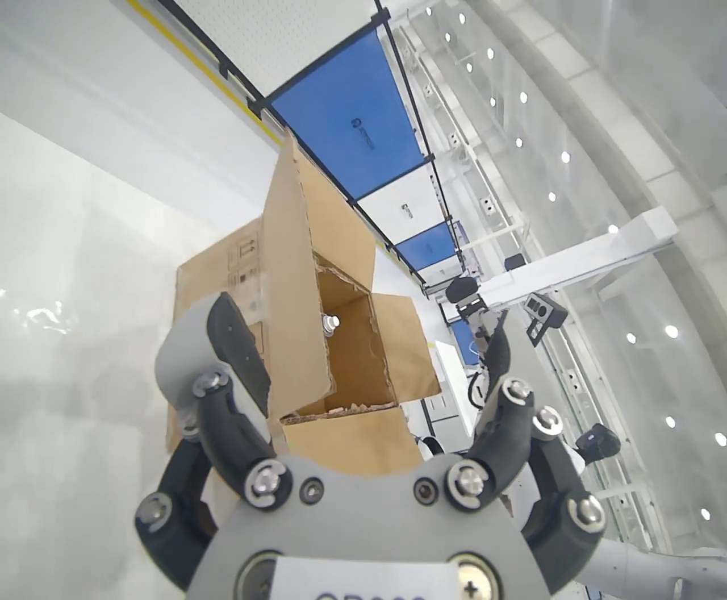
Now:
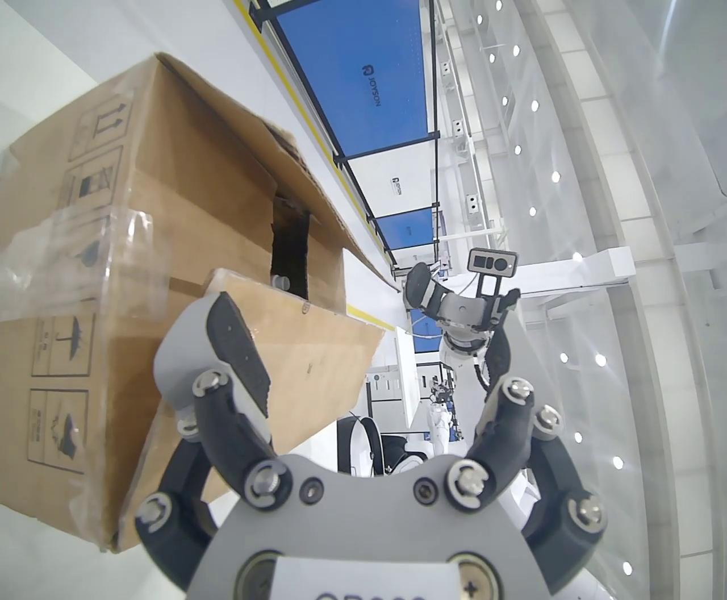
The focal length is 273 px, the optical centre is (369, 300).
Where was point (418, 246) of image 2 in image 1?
[443, 261]
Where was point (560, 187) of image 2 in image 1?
[572, 165]
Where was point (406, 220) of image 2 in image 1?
[425, 239]
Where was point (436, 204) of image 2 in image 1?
[449, 218]
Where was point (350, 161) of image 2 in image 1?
[359, 202]
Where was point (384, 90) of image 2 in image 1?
[374, 133]
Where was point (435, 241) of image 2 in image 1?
[458, 251]
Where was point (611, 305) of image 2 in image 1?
[664, 270]
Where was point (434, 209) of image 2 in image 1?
[449, 222]
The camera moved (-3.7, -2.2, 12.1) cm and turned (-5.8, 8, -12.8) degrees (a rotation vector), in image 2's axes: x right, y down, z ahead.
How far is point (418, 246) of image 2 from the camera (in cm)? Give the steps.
In image 1: (443, 261)
Lens distortion: small
Without the rotation = (443, 261) rotated by (5.8, -8, 12.8) degrees = (414, 247)
Parallax in x = 414 - 418 = -4 px, too small to triangulate
Depth by eye ~ 533.2 cm
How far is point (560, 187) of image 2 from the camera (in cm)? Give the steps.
In image 1: (572, 165)
Lens distortion: too large to triangulate
Depth by eye ~ 609.2 cm
